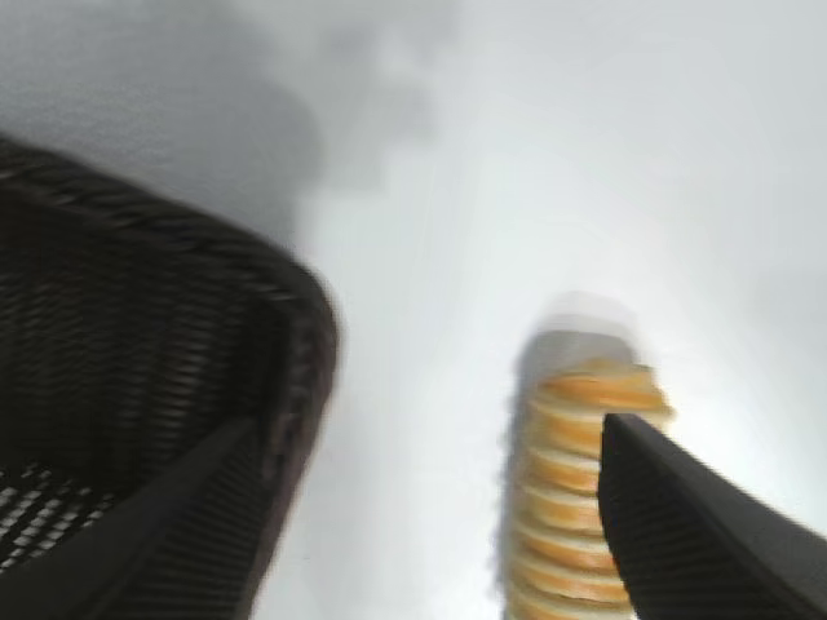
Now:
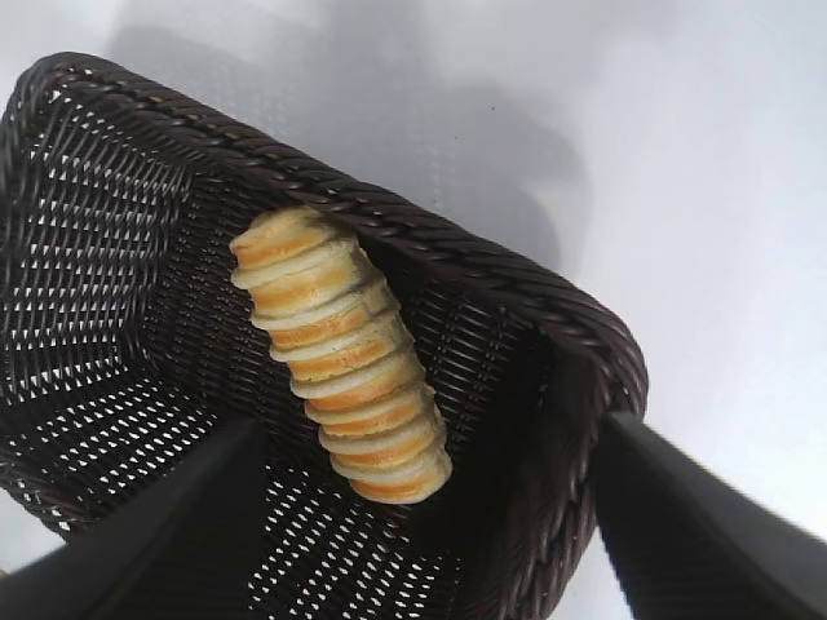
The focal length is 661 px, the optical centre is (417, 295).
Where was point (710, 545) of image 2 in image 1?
on the gripper
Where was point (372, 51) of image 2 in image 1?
out of view
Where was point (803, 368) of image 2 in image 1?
[425, 277]
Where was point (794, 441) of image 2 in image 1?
[429, 343]
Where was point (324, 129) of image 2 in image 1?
out of view
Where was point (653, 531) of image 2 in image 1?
on the gripper
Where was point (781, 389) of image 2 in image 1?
[411, 300]
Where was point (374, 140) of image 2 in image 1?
out of view
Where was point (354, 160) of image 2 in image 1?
out of view
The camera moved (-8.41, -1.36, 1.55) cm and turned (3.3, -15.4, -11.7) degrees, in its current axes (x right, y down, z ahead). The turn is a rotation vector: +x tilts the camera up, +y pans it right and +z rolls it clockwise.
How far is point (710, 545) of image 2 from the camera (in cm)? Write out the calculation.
Same point in image 1: it moves with the camera, so can't triangulate
Depth by eye ≈ 8.0 cm
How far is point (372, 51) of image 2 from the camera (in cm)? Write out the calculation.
Same point in image 1: out of view, so can't triangulate
Depth by eye ≈ 36.0 cm
